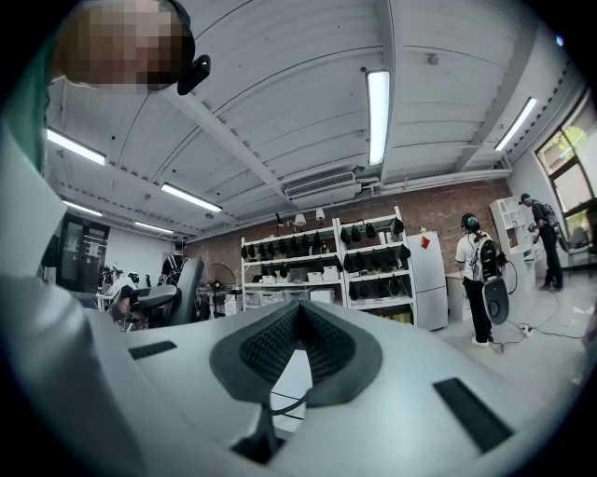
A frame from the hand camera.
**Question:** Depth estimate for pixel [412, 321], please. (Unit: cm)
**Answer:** Around 163 centimeters

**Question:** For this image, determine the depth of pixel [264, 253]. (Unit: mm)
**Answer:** Around 2789 millimeters

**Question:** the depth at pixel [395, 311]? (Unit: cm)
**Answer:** Around 196 centimeters

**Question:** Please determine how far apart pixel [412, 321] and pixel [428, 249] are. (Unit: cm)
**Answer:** Around 116 centimeters

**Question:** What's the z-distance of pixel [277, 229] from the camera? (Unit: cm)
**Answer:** Around 328 centimeters

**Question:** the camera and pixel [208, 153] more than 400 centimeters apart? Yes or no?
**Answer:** No

